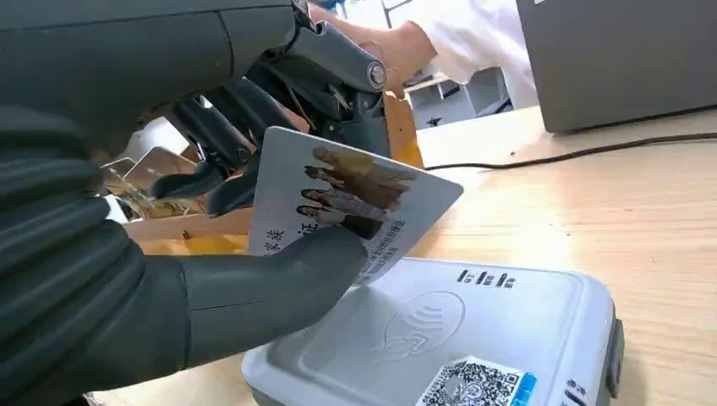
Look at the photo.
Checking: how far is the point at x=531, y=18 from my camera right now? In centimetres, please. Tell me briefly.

The estimated depth of the point at x=531, y=18 from the camera is 30.2 centimetres.

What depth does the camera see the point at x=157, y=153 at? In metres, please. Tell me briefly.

The camera is separated from the point at x=157, y=153 by 0.168 metres.

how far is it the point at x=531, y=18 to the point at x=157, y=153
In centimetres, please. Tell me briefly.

The 3D distance between the point at x=531, y=18 and the point at x=157, y=153 comes to 30.2 centimetres.

